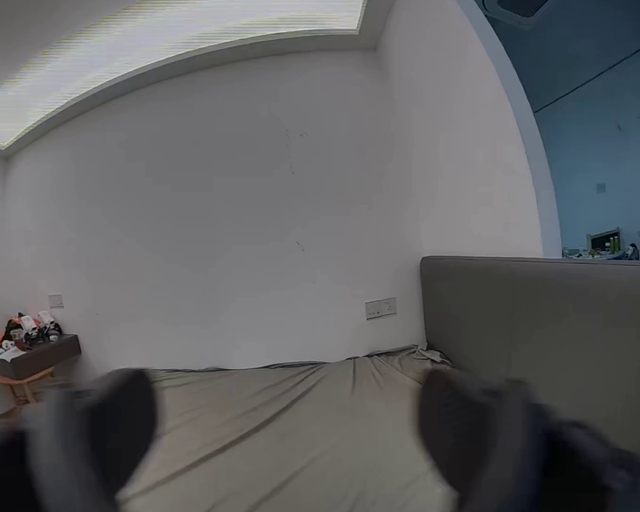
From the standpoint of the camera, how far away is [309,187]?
139.1cm

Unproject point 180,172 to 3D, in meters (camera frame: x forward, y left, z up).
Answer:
(1.329, 0.780, 0.480)

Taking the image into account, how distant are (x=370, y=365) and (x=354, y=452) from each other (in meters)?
0.65

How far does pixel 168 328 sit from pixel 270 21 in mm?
1947

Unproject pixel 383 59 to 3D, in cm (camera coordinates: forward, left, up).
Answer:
(137.1, -43.9, 122.5)

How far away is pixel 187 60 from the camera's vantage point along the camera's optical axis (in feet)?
3.93

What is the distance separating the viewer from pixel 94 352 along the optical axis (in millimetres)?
1284

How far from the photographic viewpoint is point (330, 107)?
139.7cm

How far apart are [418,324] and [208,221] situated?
1.31 m

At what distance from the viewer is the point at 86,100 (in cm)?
112.6

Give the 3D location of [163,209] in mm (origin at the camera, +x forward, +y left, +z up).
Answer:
(1323, 877, 263)

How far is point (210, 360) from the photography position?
4.471 ft

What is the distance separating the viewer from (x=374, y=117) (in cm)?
141.7

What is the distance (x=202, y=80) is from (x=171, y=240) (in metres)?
1.03

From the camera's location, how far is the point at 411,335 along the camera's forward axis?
145.7 centimetres

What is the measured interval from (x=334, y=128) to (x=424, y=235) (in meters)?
0.78

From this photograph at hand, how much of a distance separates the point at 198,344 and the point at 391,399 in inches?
41.66

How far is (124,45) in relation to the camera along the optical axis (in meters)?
1.04
